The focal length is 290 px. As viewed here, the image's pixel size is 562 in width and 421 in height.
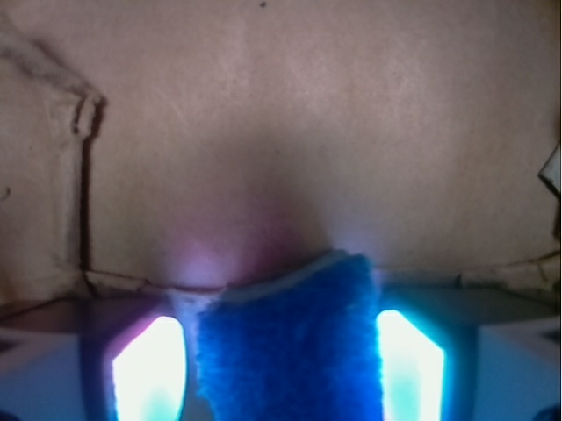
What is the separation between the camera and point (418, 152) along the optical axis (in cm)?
7.1

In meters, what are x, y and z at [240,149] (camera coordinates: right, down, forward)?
(-0.007, -0.016, 0.073)

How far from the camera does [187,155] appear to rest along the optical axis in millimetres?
74

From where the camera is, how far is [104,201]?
77mm

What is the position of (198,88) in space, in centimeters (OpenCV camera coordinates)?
(-1.7, -3.1, 7.0)

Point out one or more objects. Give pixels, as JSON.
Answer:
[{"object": "blue sponge", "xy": [289, 341]}]

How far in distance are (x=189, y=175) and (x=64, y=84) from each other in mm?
40

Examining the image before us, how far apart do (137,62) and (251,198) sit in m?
0.044

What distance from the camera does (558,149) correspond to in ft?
0.208

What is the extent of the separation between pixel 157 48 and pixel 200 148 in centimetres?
2.6

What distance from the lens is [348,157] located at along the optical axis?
0.237 ft

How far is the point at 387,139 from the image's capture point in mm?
71

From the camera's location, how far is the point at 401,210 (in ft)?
0.243

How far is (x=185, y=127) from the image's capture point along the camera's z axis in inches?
2.84

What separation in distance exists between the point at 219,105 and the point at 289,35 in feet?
0.077
